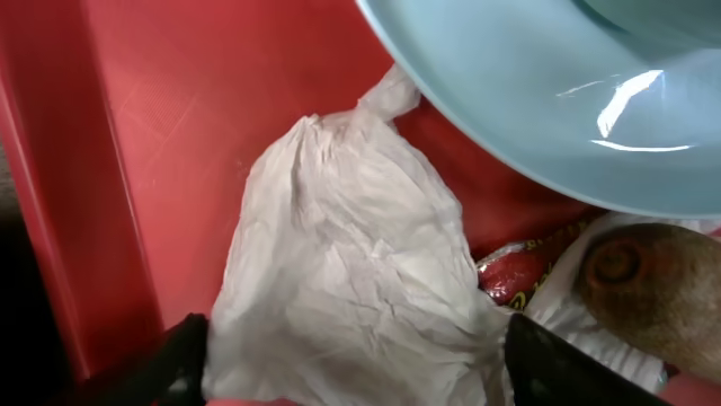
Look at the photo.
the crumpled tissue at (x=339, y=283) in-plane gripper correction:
left by 0.4 centimetres, up by 1.7 centimetres
